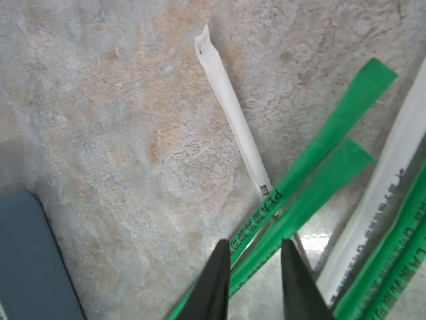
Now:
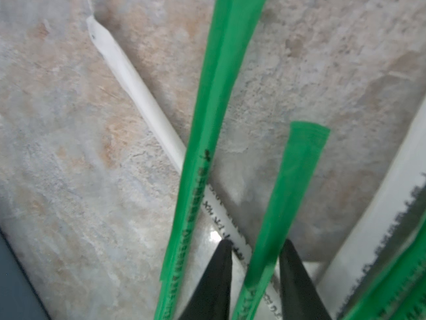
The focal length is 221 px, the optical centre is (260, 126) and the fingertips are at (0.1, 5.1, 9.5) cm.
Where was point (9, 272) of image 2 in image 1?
[51, 253]
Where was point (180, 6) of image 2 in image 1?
[223, 45]
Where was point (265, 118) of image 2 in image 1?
[281, 128]
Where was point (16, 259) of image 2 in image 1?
[56, 243]
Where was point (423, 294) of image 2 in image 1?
[401, 269]
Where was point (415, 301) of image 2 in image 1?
[395, 275]
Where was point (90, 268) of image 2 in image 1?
[124, 250]
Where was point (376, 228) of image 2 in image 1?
[366, 215]
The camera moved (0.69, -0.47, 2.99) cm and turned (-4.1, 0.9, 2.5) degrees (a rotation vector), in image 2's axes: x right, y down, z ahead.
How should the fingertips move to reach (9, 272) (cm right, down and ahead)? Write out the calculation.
In image 1: (51, 253)
Lens distortion: small
Corrected for the turn = (51, 253) rotated by (4.1, -0.9, -2.5) degrees = (58, 243)
Shift in x = 58 − 9 = 49 px
Pixels from centre = 58 − 260 = -202 px
Depth = (focal length × move right − pixels from centre × move ahead) ÷ shift = (221 × 0.69 − (-202) × 2.99) ÷ 49 = (152.49 − (-603.98)) ÷ 49 = 756.47 ÷ 49 = 15.4 cm
Right of the camera ≈ -17.6 cm
Down from the camera ≈ 9.6 cm
Offset = (right, down, depth) − fingertips = (-17.6, 9.6, 15.4) − (0.1, 5.1, 9.5) = (-17.7, 4.5, 5.9) cm
Would closing now pinch that exact spot? no
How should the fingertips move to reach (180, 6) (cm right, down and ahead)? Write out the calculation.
In image 1: (223, 45)
Lens distortion: small
Corrected for the turn = (223, 45) rotated by (4.1, -0.9, -2.5) degrees = (214, 28)
Shift in x = 214 − 180 = 34 px
Pixels from centre = 214 − 260 = -46 px
Depth = (focal length × move right − pixels from centre × move ahead) ÷ shift = (221 × 0.69 − (-46) × 2.99) ÷ 34 = (152.49 − (-137.54)) ÷ 34 = 290.03 ÷ 34 = 8.5 cm
Right of the camera ≈ -3.1 cm
Down from the camera ≈ -4.3 cm
Offset = (right, down, depth) − fingertips = (-3.1, -4.3, 8.5) − (0.1, 5.1, 9.5) = (-3.2, -9.4, -1.0) cm
Would closing now pinch that exact spot? no
